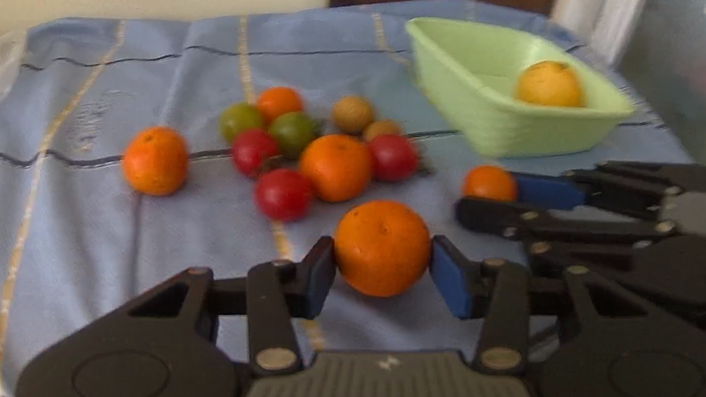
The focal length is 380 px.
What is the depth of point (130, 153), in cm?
16.6
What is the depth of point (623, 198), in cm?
17.1
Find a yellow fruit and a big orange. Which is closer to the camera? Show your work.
Yellow fruit: pixel (547, 82), depth ≈ 28.9 cm
Big orange: pixel (337, 166), depth ≈ 19.5 cm
Compare the depths: 19.5 < 28.9
Answer: big orange
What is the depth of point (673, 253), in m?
0.110
